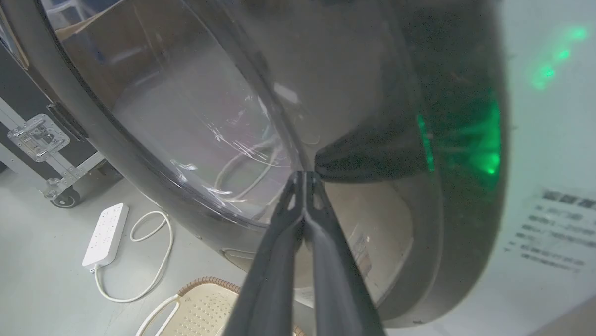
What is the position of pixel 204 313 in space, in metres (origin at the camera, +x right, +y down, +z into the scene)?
(-0.182, 0.284, 0.472)

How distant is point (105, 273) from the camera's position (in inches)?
27.46

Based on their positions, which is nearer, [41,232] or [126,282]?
[126,282]

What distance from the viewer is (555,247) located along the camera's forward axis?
0.288ft

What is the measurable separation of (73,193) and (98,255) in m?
0.43

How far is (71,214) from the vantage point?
93.2 cm

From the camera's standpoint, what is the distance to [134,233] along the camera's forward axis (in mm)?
780

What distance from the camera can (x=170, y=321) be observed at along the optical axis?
1.448ft

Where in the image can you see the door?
(192,112)

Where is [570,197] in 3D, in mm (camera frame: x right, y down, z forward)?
(87, 10, 73)

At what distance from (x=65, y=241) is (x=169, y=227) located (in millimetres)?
425

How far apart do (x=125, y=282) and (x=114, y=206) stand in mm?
353

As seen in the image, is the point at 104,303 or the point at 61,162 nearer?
the point at 104,303

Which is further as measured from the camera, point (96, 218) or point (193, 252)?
point (96, 218)

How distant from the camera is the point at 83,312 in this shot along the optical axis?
62.3 centimetres

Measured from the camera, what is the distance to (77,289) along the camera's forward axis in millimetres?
680

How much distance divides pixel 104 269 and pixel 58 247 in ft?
0.93

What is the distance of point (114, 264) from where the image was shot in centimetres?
71.2
